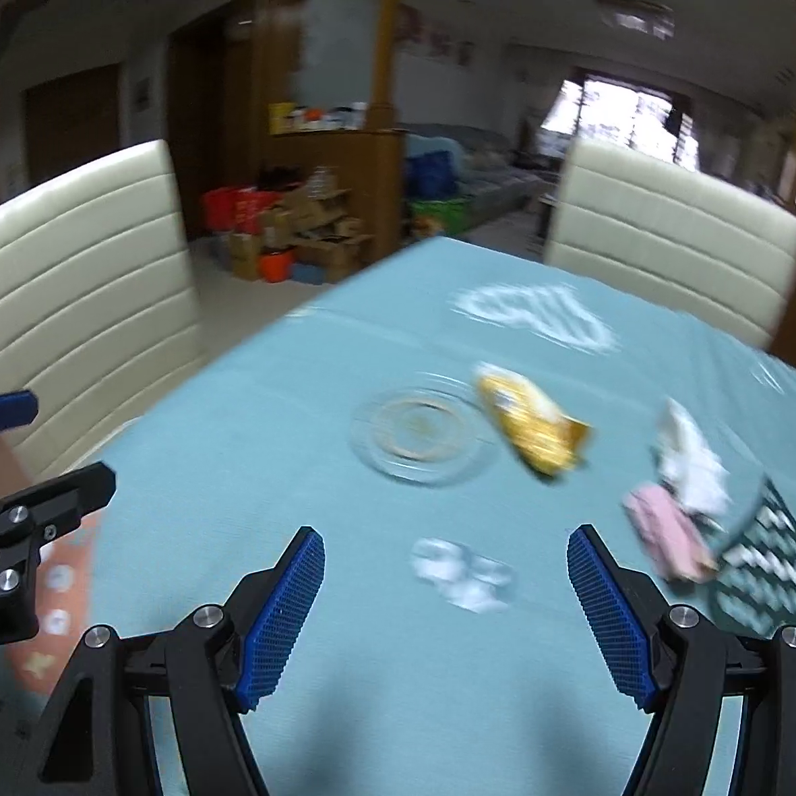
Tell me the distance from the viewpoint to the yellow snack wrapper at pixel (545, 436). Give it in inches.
About 9.6 in
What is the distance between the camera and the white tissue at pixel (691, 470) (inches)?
About 8.4 in
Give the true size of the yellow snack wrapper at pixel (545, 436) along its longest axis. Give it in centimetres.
About 8.4 cm
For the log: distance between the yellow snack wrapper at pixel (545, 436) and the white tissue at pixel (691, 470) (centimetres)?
About 9.2 cm
